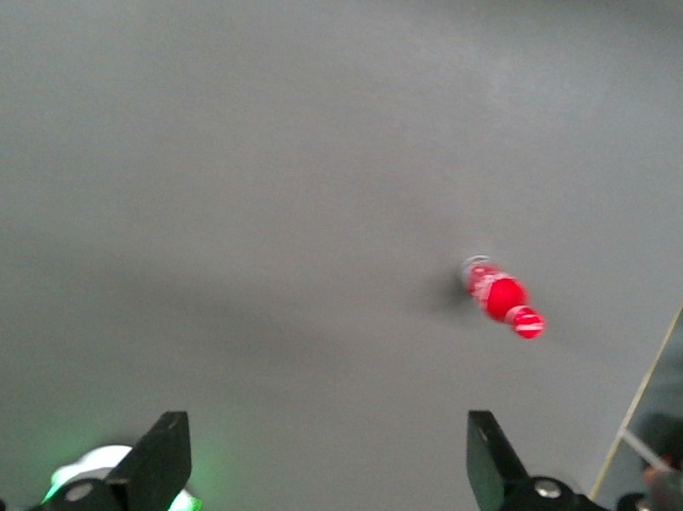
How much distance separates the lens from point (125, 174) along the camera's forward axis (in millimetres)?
581

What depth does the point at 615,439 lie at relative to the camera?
68.2 cm

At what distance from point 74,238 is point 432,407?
0.53 metres

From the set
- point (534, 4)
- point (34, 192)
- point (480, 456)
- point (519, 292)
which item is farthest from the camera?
point (34, 192)

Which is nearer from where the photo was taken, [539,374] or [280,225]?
[280,225]

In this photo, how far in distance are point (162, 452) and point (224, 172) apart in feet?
1.62

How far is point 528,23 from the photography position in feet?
1.80

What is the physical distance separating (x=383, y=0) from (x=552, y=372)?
53.5 cm

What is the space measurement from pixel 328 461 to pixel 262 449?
9.6 cm

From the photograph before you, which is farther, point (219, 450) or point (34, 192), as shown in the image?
point (219, 450)

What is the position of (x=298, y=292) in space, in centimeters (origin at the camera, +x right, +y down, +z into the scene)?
(-5.7, 4.9, 61.9)

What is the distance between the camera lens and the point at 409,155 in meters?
0.58

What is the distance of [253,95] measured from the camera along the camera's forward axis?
56.3 centimetres

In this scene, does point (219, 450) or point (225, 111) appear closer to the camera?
point (225, 111)

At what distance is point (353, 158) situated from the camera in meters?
0.58

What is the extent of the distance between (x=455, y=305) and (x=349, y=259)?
156 mm

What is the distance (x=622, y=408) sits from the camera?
0.67 meters

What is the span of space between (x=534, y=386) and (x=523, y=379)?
2.1cm

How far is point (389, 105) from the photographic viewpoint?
56.9cm

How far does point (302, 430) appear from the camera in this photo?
664 mm

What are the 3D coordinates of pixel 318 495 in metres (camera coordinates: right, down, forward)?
(-0.033, 0.354, 0.689)

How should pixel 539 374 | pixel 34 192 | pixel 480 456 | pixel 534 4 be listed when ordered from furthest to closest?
pixel 539 374
pixel 34 192
pixel 534 4
pixel 480 456

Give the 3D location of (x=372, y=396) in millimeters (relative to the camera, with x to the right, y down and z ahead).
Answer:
(43, 197, 655)
